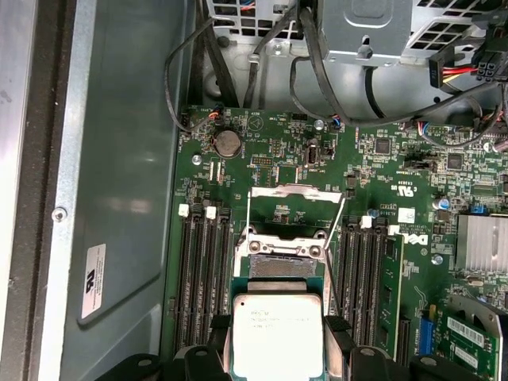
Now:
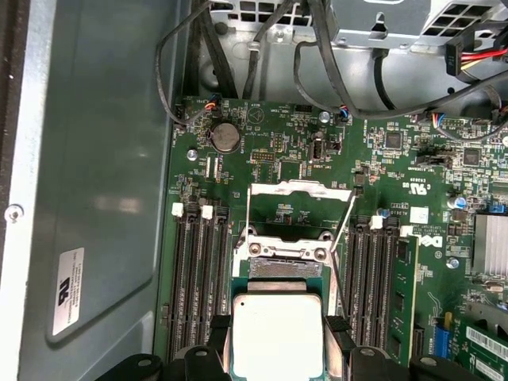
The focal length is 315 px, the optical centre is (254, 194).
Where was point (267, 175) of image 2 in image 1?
[265, 178]
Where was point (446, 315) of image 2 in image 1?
[431, 307]
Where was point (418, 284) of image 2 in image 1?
[405, 279]
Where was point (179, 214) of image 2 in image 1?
[185, 214]
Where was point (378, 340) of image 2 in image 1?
[368, 330]
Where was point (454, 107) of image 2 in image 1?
[439, 115]
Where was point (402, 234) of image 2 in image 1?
[389, 233]
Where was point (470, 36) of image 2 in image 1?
[450, 52]
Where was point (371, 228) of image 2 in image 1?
[362, 227]
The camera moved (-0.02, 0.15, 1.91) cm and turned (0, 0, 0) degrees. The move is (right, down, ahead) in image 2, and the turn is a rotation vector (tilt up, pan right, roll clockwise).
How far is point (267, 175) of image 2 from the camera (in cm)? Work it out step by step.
In image 1: (265, 178)
Lens distortion: small
Corrected for the turn = (265, 178) rotated by (0, 0, 0) degrees = (265, 178)
Shift in y = 178 - 175 = 3 px, too small to triangulate
Depth by eye ≈ 23.0 cm
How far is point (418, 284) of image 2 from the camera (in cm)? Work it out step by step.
In image 1: (405, 279)
Lens distortion: small
Corrected for the turn = (405, 279) rotated by (0, 0, 0) degrees = (405, 279)
Shift in x = 405 - 418 = -13 px
Pixels from centre = 405 - 254 = 151 px
Depth = (focal length * move right - pixels from centre * move ahead) / shift = (315 * (-0.02) - 151 * 1.91) / (-13) = (-6.3 - 288.41) / (-13) = -294.71 / (-13) = 22.7 cm
